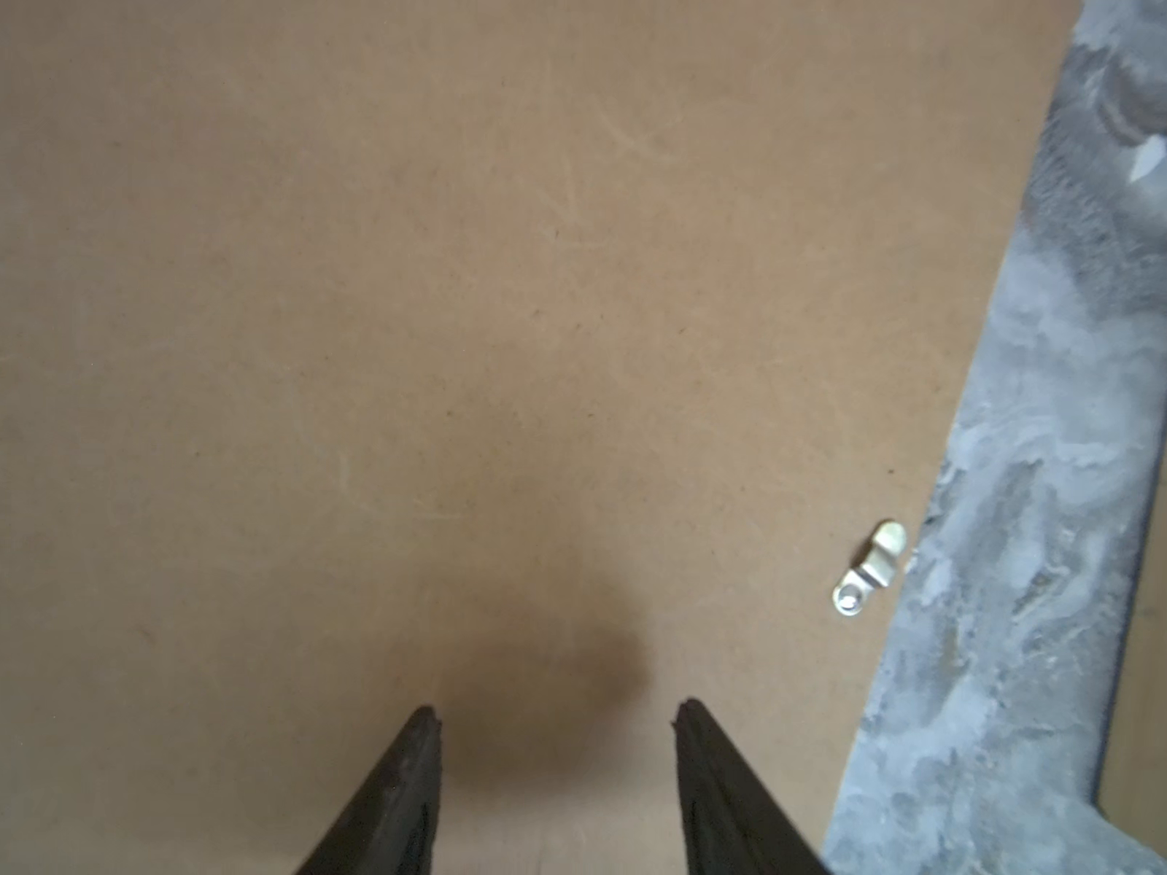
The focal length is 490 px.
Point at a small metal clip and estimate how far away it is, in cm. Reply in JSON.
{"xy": [874, 566], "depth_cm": 11.6}
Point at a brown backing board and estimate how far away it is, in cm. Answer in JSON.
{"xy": [422, 348], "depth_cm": 10.0}
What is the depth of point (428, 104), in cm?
9.8
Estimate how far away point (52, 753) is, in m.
0.10
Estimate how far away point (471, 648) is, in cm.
10.5
